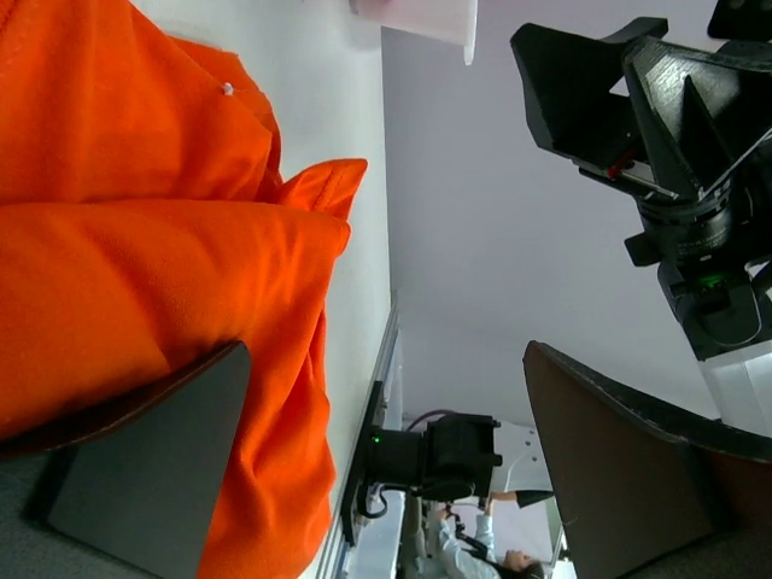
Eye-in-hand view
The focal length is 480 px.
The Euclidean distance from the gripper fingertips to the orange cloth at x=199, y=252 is 2.5 in.
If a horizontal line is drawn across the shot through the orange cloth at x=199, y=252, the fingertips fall below it.
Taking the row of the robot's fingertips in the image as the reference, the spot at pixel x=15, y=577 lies below it.
